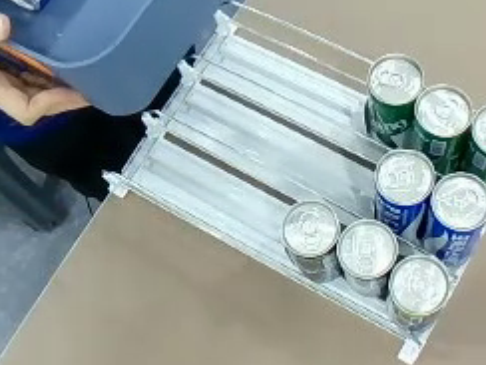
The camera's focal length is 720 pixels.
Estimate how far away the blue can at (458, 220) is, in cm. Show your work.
True size ≈ 4.9 cm
Edge pixels: (430, 207), (483, 231)
Size in the image = √((483 − 430)² + (231 − 207)²) = 58 px
Depth = focal length × true size ÷ size in the image = 720 × 4.9 ÷ 58 = 60.8 cm
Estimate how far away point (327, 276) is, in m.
0.687
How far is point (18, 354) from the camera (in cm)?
75.6
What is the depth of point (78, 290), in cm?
76.7
